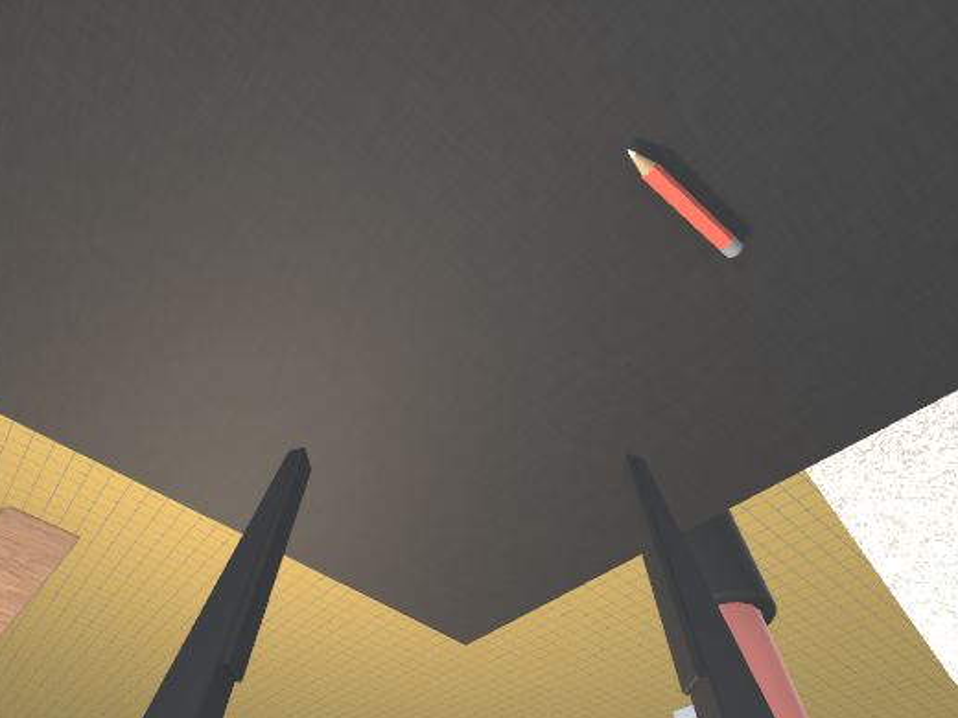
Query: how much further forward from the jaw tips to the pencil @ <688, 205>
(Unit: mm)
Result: 218 millimeters
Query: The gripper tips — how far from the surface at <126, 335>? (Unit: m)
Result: 0.38 meters
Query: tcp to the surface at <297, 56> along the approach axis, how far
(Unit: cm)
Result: 24 centimeters
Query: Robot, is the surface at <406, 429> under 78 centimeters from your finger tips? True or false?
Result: true
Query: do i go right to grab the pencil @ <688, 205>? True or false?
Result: true
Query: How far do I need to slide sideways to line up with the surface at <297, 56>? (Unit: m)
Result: left by 0.09 meters
